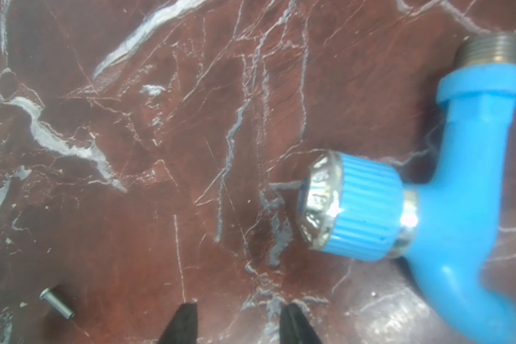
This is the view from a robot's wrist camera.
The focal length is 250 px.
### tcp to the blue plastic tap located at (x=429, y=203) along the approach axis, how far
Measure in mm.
around 16 millimeters

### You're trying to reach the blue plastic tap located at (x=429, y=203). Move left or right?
right

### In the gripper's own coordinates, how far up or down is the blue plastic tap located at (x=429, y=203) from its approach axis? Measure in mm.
up: 37 millimeters

